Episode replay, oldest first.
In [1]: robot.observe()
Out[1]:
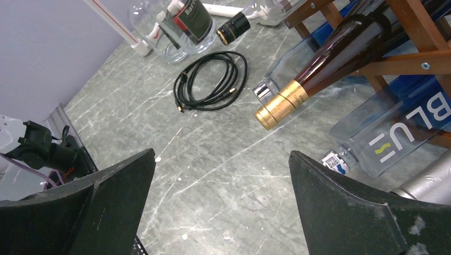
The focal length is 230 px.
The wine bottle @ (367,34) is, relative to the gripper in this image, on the right.
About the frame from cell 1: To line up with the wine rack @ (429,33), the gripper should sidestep right.
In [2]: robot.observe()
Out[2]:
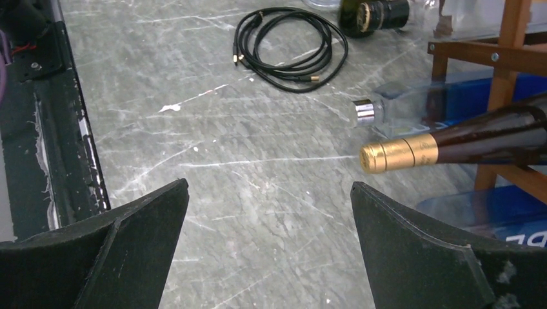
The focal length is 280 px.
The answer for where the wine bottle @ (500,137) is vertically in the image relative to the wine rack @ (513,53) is down.
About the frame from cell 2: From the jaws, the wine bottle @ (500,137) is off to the right as seen in the photo.
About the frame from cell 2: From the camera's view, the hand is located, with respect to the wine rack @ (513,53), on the left.
